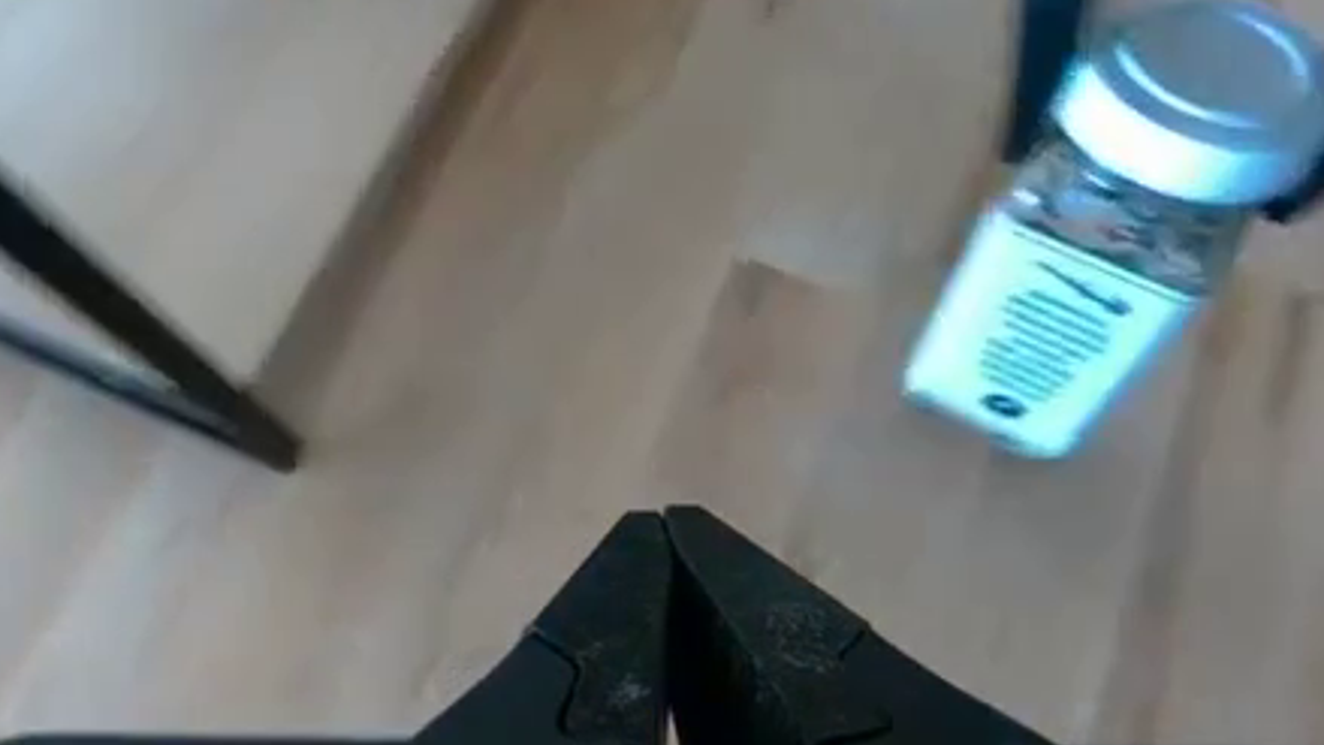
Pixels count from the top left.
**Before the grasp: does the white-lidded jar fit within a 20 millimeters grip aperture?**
No

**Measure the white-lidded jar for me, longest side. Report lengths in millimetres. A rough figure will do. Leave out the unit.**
109

